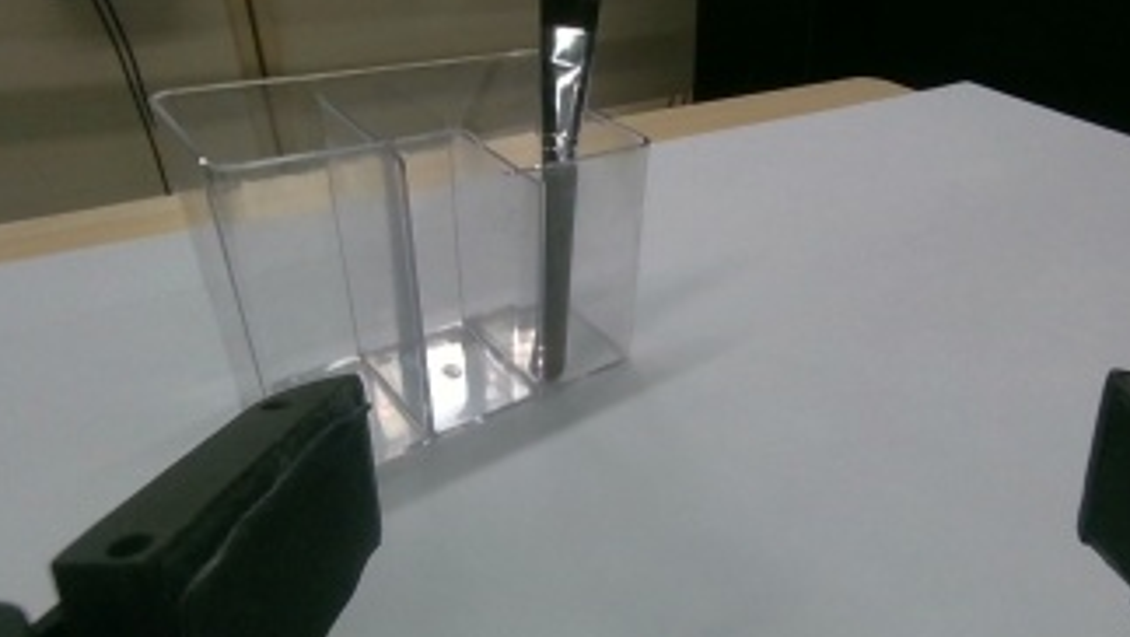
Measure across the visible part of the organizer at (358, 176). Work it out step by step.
Actual span: about 11.5 cm
Opposite edges: (394, 69), (433, 435)
Span in pixels = sqrt((433 - 394)^2 + (435 - 69)^2) = 368 px
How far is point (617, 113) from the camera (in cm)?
186.9
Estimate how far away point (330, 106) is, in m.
0.216
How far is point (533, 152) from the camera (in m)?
0.276
